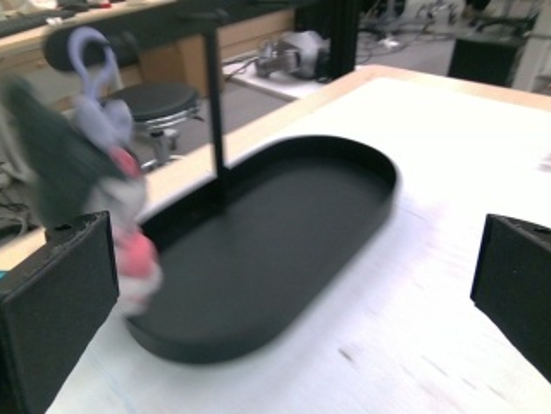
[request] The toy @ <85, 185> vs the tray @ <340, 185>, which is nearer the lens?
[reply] The toy
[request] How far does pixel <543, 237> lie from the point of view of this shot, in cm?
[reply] 8.2 cm
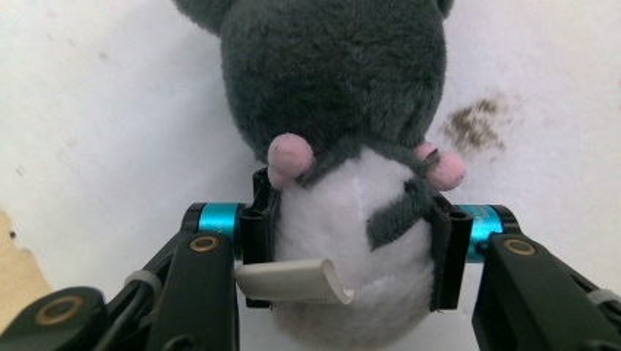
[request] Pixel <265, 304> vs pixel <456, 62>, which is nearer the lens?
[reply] Pixel <265, 304>
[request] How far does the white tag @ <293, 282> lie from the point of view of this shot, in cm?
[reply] 7.1 cm
